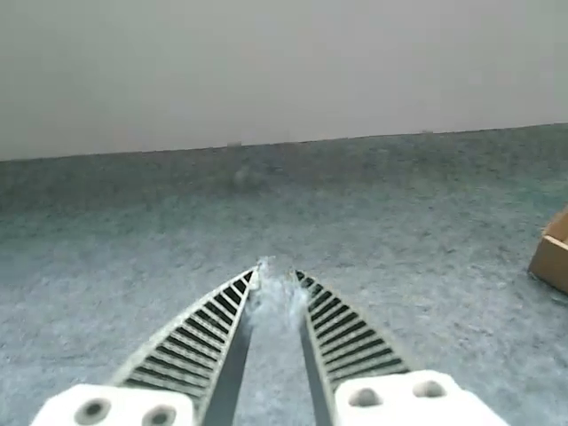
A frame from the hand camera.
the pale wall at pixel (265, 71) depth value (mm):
487
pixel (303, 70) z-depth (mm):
496
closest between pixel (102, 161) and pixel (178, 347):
pixel (178, 347)
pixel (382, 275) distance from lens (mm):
353
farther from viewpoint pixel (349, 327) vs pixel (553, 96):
pixel (553, 96)
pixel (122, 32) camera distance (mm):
440
